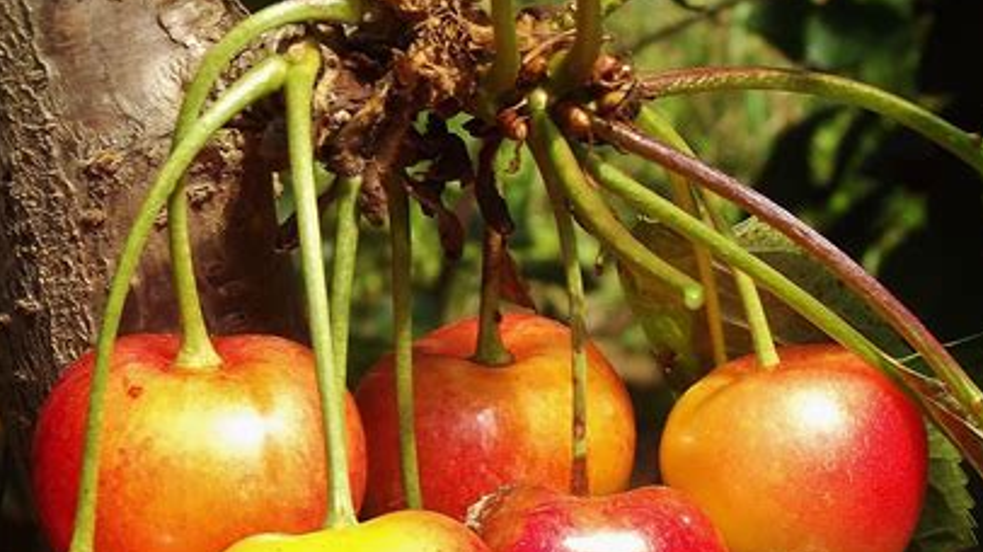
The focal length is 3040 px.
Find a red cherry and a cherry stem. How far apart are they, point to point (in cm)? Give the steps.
Red cherry: pixel (190, 453), depth: about 22.9 cm
Cherry stem: pixel (122, 284), depth: about 22.6 cm
Difference in the image plane: about 1.3 cm
Depth difference = 22.9 - 22.6 = 0.3 cm
Total distance = sqrt(difference in the image plane^2 + depth difference^2) = sqrt(1.3^2 + 0.3^2) = 1.3 cm
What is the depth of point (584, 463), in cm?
24.6
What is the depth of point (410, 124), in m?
0.245
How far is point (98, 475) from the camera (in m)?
0.230
